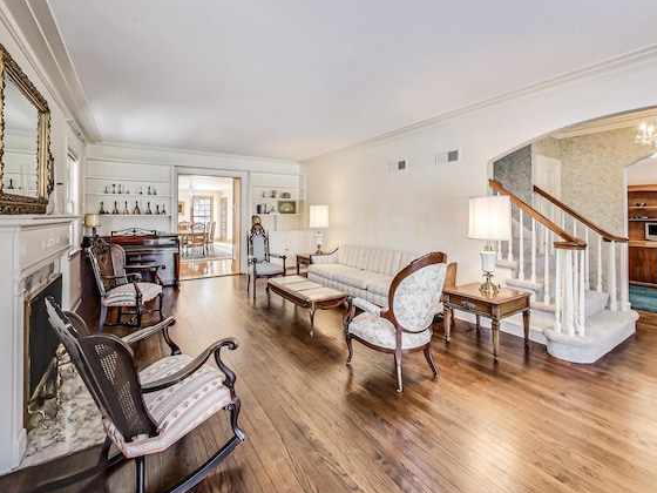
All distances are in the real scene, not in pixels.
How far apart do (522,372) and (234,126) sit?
4.65 m

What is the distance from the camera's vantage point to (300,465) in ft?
5.82

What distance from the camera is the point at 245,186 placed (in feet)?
24.7

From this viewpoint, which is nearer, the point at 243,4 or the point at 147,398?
the point at 147,398

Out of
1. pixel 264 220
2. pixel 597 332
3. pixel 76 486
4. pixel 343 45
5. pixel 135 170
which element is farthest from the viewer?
pixel 264 220

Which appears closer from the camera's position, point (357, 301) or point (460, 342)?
point (357, 301)

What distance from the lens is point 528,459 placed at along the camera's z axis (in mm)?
1882

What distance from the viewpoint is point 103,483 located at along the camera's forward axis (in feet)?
5.30

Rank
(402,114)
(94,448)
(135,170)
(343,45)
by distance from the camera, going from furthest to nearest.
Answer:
(135,170), (402,114), (343,45), (94,448)

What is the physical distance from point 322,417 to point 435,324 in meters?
2.52

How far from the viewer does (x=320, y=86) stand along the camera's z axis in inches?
138

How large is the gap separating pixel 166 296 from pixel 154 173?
2.65 metres

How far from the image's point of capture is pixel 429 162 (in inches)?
192

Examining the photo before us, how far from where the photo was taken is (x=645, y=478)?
70.1 inches

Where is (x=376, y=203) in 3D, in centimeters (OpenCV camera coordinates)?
(80, -74, 586)

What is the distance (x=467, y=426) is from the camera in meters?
2.16

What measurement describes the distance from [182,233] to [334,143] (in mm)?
6216

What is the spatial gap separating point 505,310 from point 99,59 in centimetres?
431

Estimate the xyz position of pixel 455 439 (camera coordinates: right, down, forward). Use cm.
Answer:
(75, 114, 203)

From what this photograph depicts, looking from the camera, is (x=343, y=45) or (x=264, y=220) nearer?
(x=343, y=45)

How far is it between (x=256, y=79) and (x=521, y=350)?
3767mm

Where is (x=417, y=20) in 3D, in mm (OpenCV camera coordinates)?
(613, -1584, 2394)

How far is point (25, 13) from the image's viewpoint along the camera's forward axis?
2.12 meters
